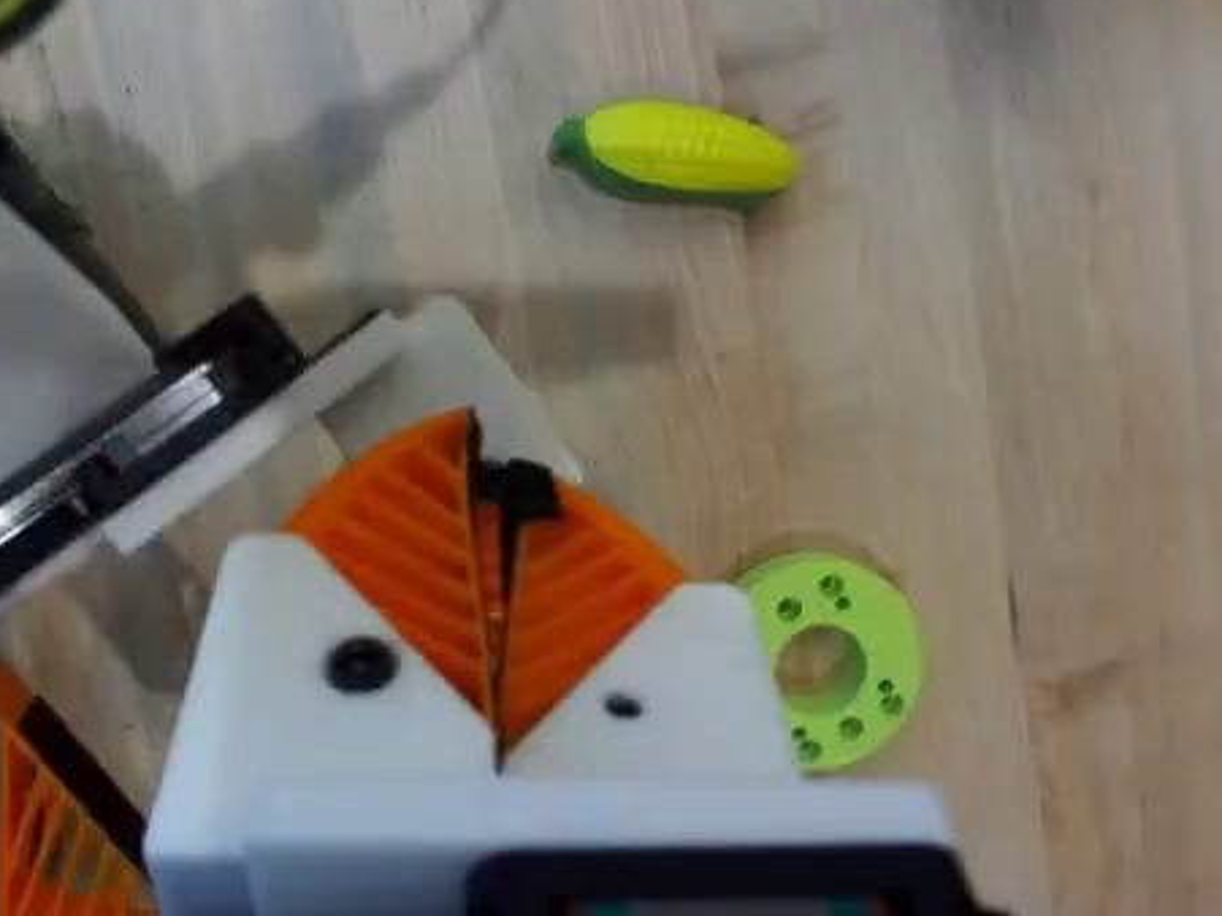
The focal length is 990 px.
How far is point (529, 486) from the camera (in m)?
0.181
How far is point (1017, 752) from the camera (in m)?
0.430
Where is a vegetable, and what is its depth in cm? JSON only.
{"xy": [676, 147], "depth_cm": 35.7}
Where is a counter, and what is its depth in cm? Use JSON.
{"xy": [1117, 348], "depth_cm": 41.3}
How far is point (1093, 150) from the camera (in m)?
0.402
